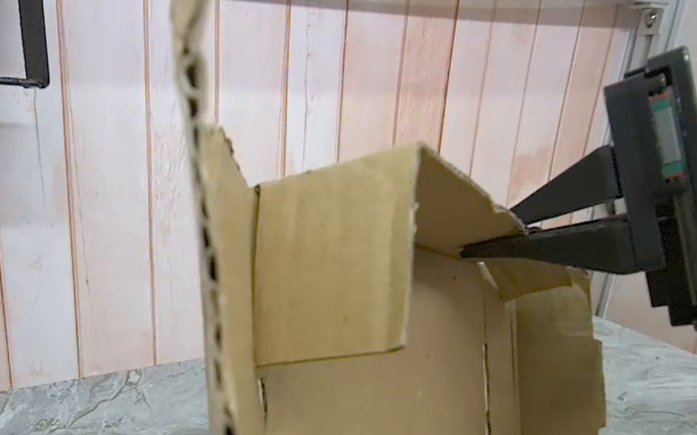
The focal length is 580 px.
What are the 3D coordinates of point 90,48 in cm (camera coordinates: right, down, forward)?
(-22.6, -13.6, 49.3)

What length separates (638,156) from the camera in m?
0.263

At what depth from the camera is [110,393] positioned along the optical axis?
48.8cm

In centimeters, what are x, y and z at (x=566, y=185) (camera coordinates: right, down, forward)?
(8.9, -1.0, 27.8)

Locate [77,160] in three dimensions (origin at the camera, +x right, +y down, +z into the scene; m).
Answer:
(-0.245, -0.048, 0.497)

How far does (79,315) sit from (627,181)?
45.0 cm

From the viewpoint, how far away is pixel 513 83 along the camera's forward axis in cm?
77.7

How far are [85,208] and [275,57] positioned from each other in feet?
0.759

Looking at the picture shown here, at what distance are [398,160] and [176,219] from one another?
45.2 cm

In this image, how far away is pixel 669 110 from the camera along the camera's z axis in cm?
26.0

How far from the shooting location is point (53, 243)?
1.611 ft

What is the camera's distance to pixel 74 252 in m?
0.503

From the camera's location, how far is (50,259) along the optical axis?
491 mm

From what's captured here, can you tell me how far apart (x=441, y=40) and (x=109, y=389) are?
498mm

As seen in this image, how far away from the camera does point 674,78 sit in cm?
25.9

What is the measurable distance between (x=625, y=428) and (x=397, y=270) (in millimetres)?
506

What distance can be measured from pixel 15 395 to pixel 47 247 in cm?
13.0

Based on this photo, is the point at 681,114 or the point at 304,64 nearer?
the point at 681,114

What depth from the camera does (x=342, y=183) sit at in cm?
14.7
